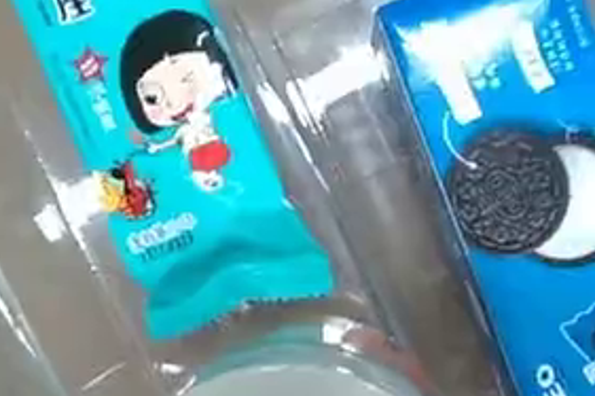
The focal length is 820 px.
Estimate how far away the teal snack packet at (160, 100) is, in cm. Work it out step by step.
Physical size ≈ 4.5 cm
Edges: (74, 137), (234, 70)
Apparent size = √((234 - 74)² + (137 - 70)²) = 173 px
Depth = focal length × physical size / apparent size = 820 × 4.5 / 173 = 21.3 cm
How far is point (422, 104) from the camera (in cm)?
25.0
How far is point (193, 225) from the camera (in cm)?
21.4
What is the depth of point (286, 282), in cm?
22.9
